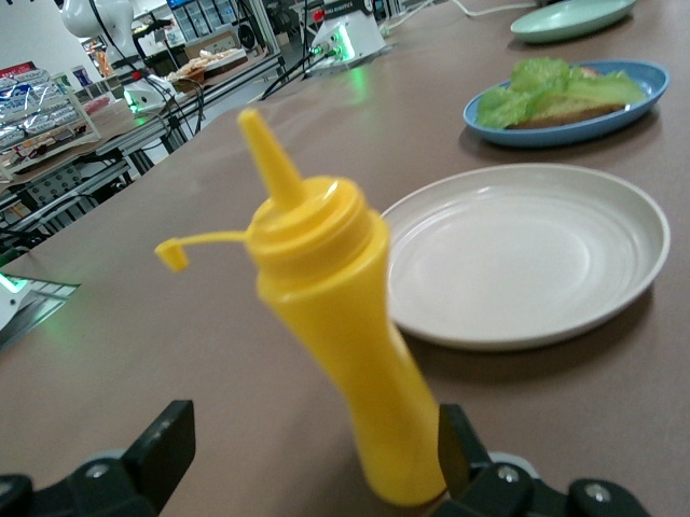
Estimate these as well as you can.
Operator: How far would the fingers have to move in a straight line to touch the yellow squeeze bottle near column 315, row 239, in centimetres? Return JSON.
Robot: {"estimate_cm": 8.6}
